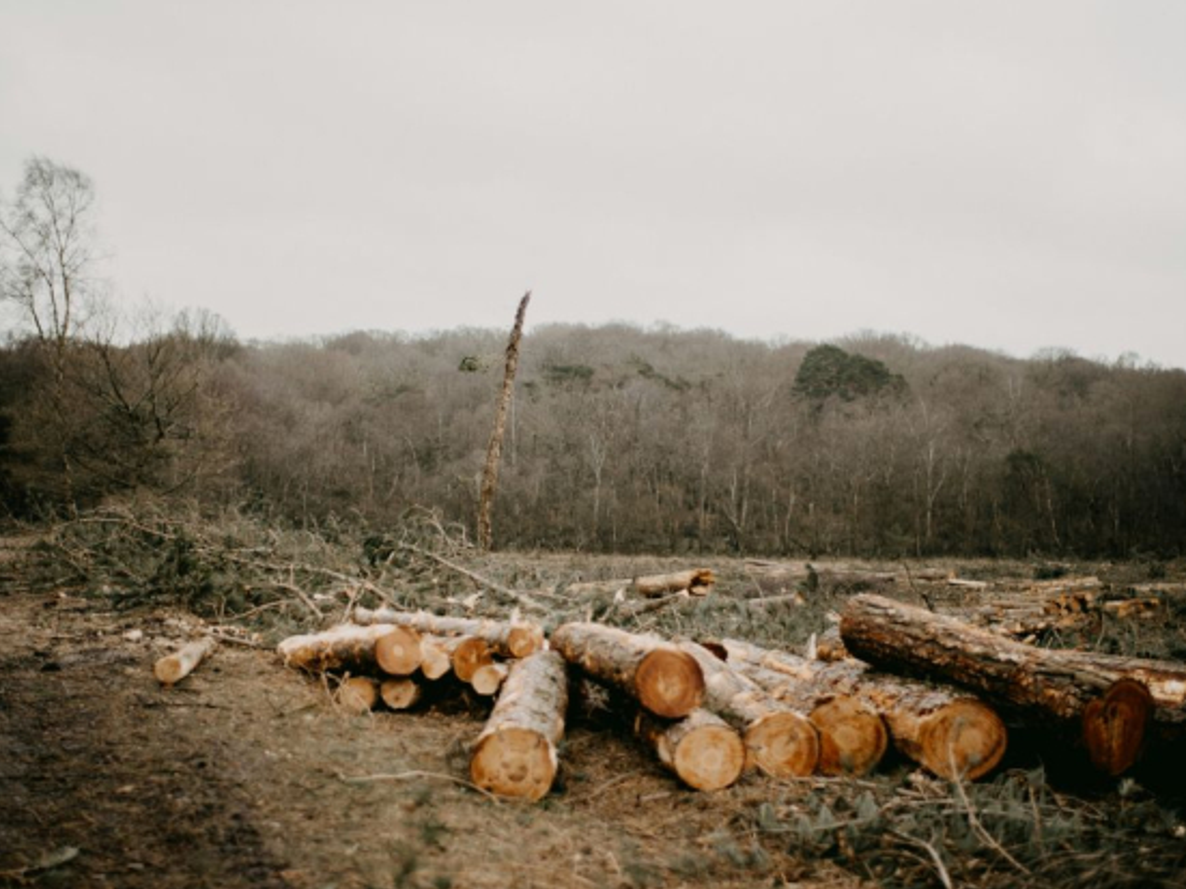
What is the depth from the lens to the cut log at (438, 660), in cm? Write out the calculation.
Edge pixels: (430, 634), (430, 681)
Real size across the view ≈ 34.1 cm
Size in pixels = 681 - 634 = 47 px
Focal length ≈ 680 px
Distance = focal length × real size / size in pixels = 680 × 34.1 / 47 = 493.4 cm
